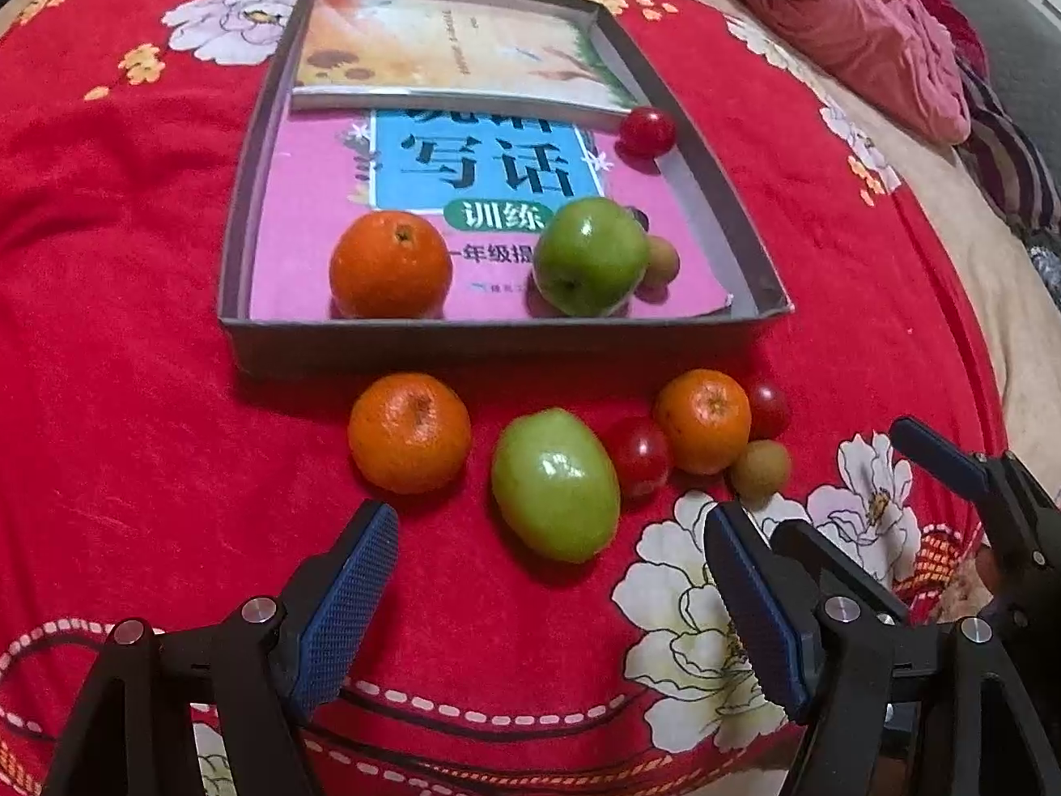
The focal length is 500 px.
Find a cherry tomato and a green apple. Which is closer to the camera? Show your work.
Cherry tomato: pixel (647, 131), depth ≈ 25.4 cm
Green apple: pixel (590, 256), depth ≈ 17.4 cm
Comparison: 17.4 < 25.4
Answer: green apple
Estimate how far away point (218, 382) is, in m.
0.139
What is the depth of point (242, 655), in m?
0.060
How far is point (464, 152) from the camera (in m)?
0.223
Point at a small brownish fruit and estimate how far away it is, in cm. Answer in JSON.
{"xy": [660, 261], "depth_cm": 20.9}
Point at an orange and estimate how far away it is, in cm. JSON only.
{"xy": [391, 265], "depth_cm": 14.0}
